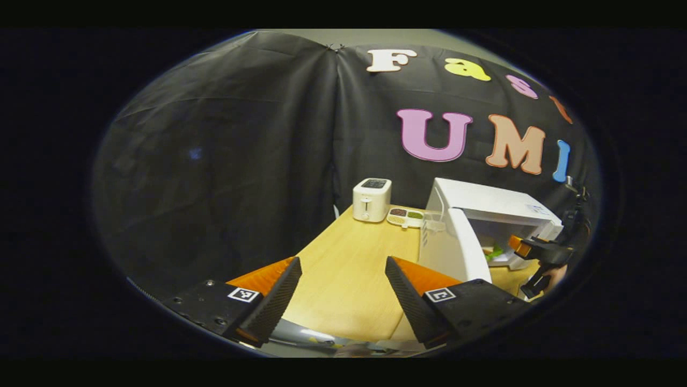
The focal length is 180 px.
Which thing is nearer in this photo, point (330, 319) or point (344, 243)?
point (330, 319)

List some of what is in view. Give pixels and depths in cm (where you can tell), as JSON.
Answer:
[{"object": "microwave", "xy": [494, 209]}, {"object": "small divided tray", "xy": [406, 216], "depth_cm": 67.5}, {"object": "white toaster", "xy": [371, 199], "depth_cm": 59.9}]

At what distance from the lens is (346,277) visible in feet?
1.229

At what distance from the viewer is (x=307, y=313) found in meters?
0.263

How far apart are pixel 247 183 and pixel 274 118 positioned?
0.277m

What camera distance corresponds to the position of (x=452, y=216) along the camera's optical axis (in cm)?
26.2

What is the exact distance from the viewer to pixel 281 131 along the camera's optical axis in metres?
0.560

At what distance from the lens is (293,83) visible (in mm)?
528

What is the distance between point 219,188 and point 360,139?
2.072 feet

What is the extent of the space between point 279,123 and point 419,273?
63.7cm

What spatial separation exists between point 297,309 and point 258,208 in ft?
1.353

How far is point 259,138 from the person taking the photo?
497mm

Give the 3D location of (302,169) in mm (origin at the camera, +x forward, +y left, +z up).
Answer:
(702, 176, 125)

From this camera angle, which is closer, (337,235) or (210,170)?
(210,170)

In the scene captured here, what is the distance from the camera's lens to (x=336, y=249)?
18.89 inches

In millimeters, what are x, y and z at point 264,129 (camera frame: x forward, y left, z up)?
(502, 271, 258)

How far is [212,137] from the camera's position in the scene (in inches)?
14.10

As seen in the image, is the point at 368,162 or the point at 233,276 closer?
the point at 233,276
